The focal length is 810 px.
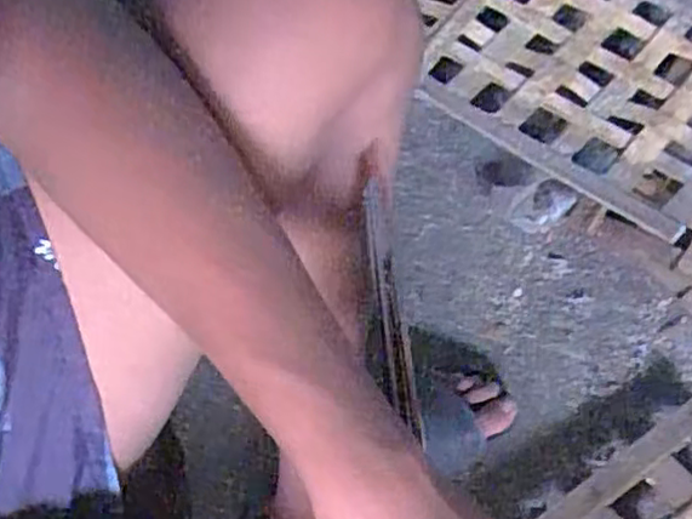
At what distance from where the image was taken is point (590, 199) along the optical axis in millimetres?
876

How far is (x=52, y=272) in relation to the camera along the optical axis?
14.82 inches

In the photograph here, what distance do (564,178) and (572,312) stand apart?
0.15 meters

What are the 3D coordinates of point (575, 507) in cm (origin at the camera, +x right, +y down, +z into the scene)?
(20.7, 22.4, 69.8)

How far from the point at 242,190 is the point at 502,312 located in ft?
1.76

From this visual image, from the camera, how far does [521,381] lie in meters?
0.80

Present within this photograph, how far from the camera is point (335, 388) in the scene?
318 millimetres

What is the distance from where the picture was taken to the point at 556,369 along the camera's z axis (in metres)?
0.80

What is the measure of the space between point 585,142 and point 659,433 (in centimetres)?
34.3

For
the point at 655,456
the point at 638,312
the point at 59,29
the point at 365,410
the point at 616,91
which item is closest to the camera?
the point at 365,410

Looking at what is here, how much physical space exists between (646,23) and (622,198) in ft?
0.82

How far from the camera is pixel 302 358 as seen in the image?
0.31 meters

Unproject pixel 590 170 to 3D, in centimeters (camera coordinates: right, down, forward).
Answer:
(26.9, -9.6, 88.5)

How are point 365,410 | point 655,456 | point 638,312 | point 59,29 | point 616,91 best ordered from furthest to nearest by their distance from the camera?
point 616,91, point 638,312, point 655,456, point 59,29, point 365,410

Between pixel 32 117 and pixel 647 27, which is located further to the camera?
pixel 647 27

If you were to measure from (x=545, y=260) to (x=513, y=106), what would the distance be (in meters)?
0.19

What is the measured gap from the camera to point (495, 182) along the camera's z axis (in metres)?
0.90

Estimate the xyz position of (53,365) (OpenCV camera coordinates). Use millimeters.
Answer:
(-134, 50, 385)

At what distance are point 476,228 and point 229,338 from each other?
61.1cm

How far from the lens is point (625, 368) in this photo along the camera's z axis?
79.0cm

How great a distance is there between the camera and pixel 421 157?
95.9 centimetres

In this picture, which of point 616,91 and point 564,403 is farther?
point 616,91

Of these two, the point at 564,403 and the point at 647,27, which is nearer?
the point at 564,403
